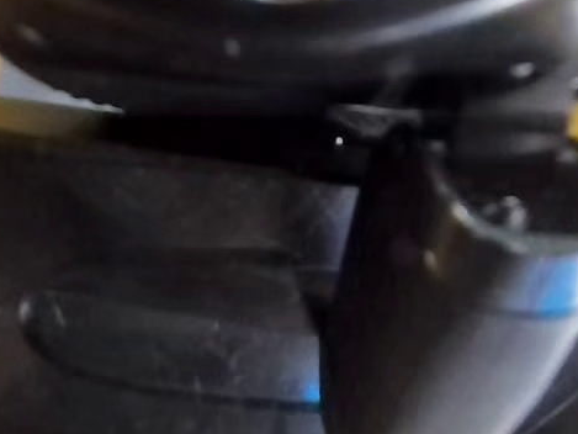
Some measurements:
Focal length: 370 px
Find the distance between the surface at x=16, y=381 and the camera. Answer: 3.3 inches.
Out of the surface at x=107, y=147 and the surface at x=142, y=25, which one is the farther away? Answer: The surface at x=107, y=147.
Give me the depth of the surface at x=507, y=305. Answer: 1.6 inches.
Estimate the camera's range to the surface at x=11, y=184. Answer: 2.7 inches.
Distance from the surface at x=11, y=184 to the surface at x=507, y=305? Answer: 3.3 inches.
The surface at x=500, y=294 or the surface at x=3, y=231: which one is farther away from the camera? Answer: The surface at x=3, y=231.
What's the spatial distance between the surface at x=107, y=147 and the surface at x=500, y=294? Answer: 2.6 inches.
